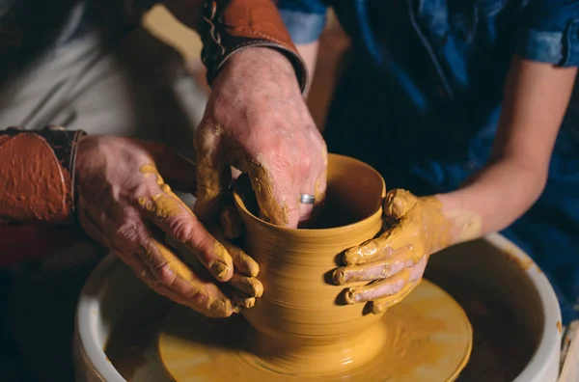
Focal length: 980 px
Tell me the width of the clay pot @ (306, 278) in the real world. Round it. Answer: roughly 12 cm
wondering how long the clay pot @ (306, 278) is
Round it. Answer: roughly 18 cm
